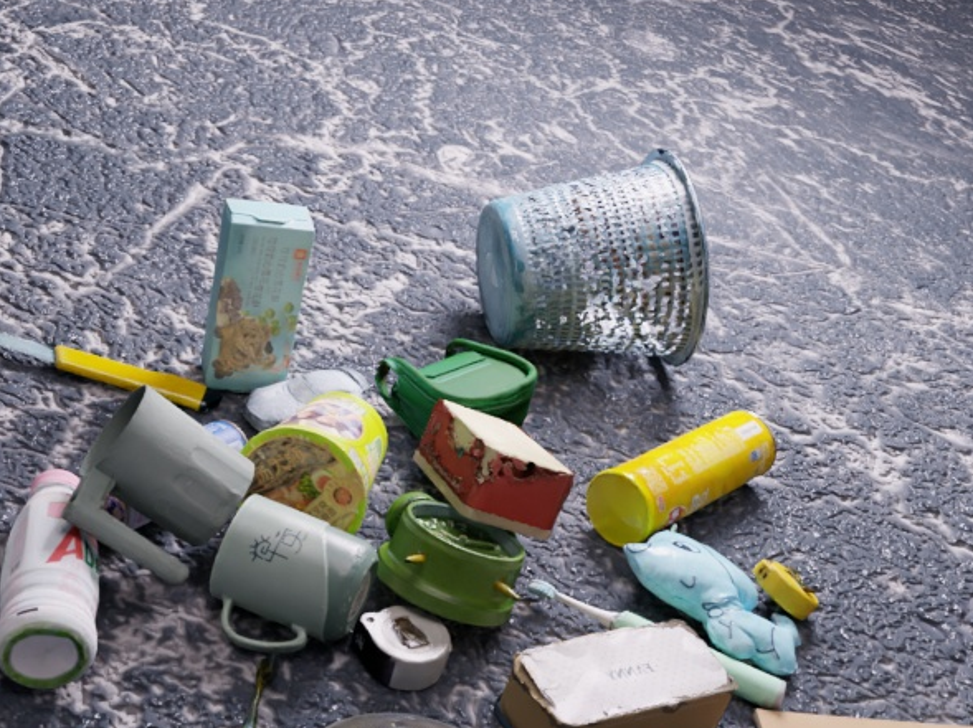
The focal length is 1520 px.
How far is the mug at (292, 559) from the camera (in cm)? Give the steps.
Edges: (219, 541), (366, 601)
Physical size ≈ 11.9 cm
Size in pixels = sqrt((366 - 219)^2 + (601 - 541)^2) = 159 px
Depth = focal length * physical size / size in pixels = 1520 * 11.9 / 159 = 113.8 cm
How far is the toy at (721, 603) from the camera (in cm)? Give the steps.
Edges: (642, 542), (795, 673)
Physical size ≈ 17.0 cm
Size in pixels = sqrt((795 - 642)^2 + (673 - 542)^2) = 201 px
Depth = focal length * physical size / size in pixels = 1520 * 17.0 / 201 = 128.6 cm
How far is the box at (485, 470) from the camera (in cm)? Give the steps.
Edges: (419, 439), (566, 500)
Physical size ≈ 13.4 cm
Size in pixels = sqrt((566 - 419)^2 + (500 - 439)^2) = 159 px
Depth = focal length * physical size / size in pixels = 1520 * 13.4 / 159 = 128.1 cm
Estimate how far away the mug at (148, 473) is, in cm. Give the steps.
Edges: (98, 436), (225, 529)
Physical size ≈ 11.7 cm
Size in pixels = sqrt((225 - 98)^2 + (529 - 436)^2) = 157 px
Depth = focal length * physical size / size in pixels = 1520 * 11.7 / 157 = 113.3 cm
